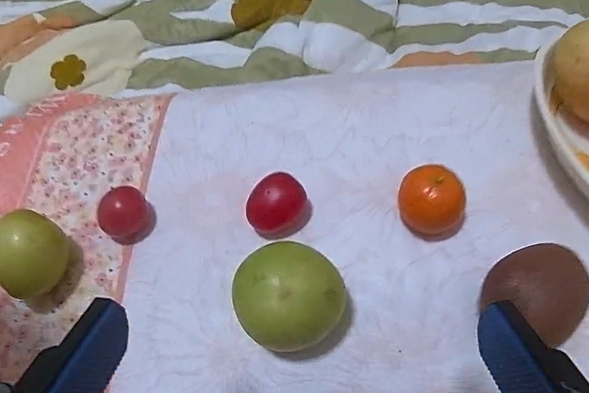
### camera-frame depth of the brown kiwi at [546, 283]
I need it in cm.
16.3

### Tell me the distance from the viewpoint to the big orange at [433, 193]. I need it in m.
0.207

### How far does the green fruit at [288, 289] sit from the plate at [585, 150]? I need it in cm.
21.6

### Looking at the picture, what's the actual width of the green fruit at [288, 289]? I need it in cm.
4.8

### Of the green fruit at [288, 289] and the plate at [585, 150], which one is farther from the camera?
plate

